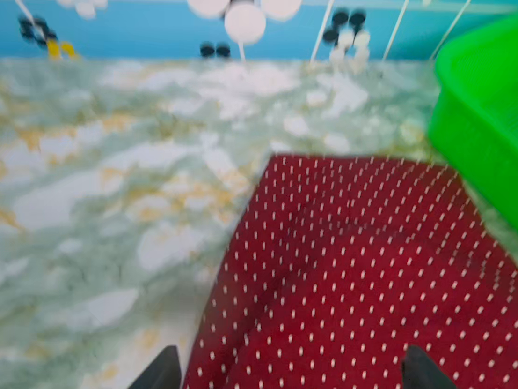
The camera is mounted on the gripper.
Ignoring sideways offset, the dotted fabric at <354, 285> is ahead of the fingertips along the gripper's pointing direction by 13.6 cm.
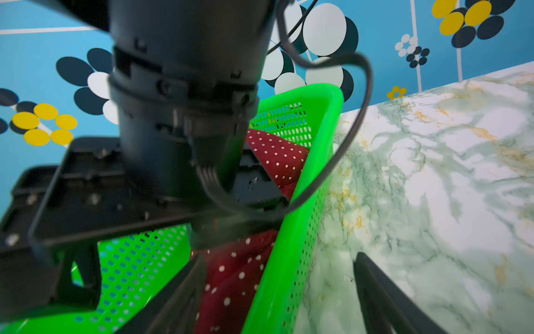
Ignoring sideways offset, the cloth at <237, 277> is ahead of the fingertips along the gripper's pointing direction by 2.2 cm.
